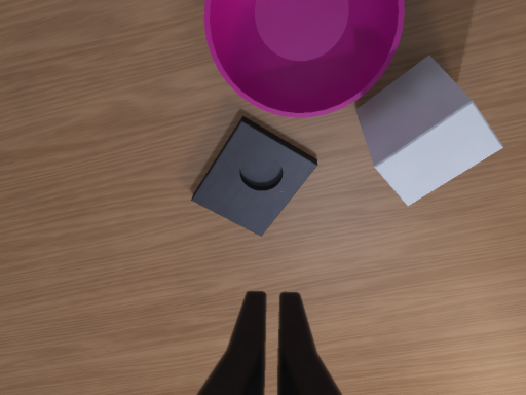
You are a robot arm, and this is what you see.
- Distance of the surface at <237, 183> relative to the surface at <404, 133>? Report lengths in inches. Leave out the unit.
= 5.2
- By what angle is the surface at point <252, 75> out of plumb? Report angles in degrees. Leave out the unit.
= 33
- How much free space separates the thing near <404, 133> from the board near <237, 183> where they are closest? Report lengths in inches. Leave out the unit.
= 1.7
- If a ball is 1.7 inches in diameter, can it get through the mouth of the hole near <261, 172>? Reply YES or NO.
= NO.
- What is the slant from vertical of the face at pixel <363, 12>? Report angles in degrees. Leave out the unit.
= 46
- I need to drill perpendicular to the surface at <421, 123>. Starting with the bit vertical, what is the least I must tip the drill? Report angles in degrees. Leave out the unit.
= 90
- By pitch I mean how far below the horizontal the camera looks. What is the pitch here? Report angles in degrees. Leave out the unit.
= 57
